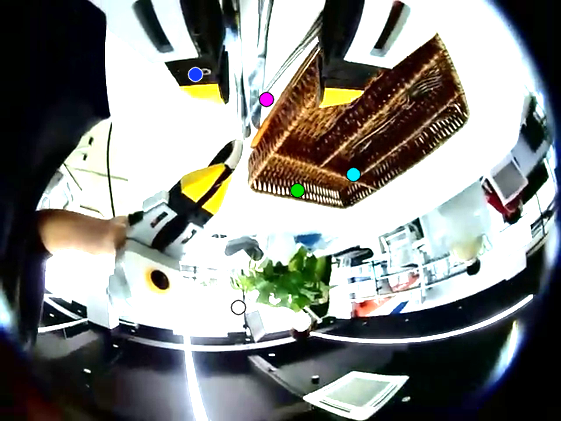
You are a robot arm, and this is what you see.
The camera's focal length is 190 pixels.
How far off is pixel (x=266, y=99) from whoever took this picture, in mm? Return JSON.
{"value_mm": 215}
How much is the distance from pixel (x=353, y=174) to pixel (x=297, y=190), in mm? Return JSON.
{"value_mm": 112}
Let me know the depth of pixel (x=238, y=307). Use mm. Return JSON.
{"value_mm": 4084}
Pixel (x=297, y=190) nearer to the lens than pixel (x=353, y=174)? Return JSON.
{"value": false}
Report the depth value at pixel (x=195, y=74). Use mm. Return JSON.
{"value_mm": 67}
